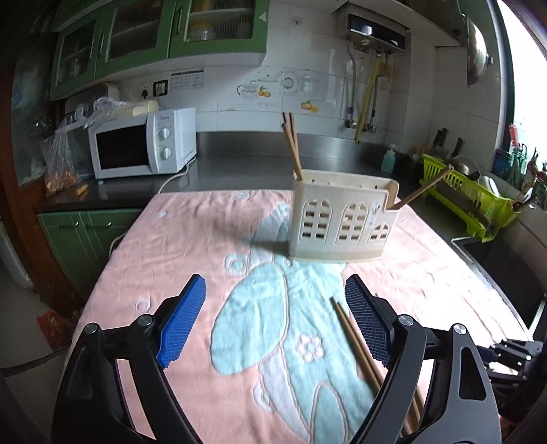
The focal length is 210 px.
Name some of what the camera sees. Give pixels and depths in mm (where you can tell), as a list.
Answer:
- sink (506, 272)
- green dish rack (469, 191)
- cream utensil caddy (341, 219): 318 mm
- white microwave (139, 149): 644 mm
- pink towel (178, 238): 385 mm

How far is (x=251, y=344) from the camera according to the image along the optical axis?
22.2 centimetres

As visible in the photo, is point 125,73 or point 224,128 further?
point 224,128

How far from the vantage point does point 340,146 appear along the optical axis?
1.098 m

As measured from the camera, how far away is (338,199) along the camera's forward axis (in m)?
0.300

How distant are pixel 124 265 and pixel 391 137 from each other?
1336 mm

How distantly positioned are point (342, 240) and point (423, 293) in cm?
18.4

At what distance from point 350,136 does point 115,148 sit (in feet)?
3.869

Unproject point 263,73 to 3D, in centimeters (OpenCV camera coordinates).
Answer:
(-6.2, -73.1, 86.5)

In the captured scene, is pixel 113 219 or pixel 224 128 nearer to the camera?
pixel 113 219

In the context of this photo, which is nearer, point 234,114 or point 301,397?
point 301,397

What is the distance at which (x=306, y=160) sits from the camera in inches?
40.68

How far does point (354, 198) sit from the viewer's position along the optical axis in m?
0.298

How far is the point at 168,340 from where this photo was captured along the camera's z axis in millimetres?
65

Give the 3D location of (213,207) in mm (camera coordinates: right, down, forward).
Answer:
(-153, -34, 502)

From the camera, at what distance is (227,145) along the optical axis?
101.9cm

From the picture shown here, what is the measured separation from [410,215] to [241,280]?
53.1 centimetres

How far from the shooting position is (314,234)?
1.100 feet
